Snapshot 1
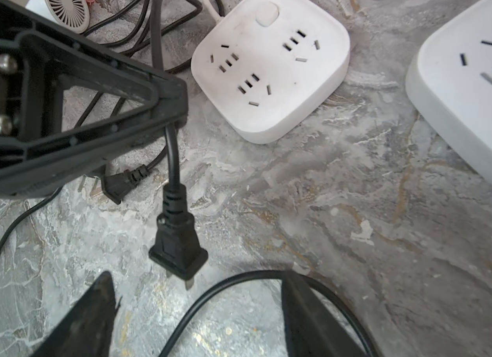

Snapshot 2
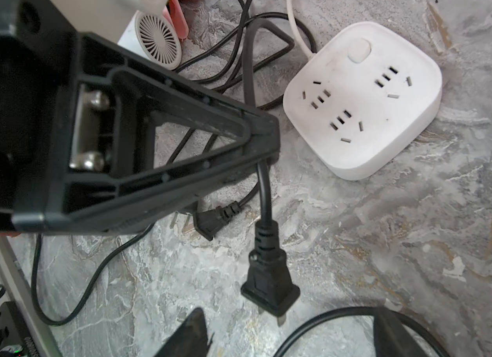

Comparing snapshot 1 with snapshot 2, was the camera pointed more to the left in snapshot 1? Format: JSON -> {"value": "no"}
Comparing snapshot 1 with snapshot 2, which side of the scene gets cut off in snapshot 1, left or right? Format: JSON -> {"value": "left"}
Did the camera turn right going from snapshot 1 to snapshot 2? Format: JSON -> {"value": "no"}
